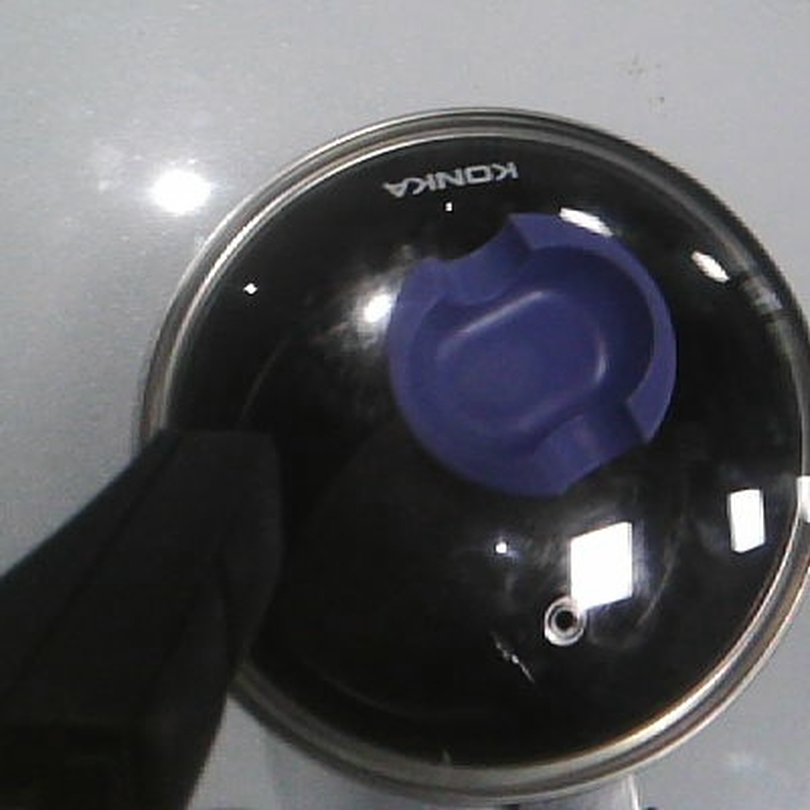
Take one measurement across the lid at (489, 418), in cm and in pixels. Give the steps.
Real size ~ 17.2 cm
Edge pixels: (381, 126), (619, 770)
Apparent size = sqrt((619 - 381)**2 + (770 - 126)**2) = 687 px
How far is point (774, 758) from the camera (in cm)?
31.6
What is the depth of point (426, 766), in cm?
22.0
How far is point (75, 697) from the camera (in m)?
0.070
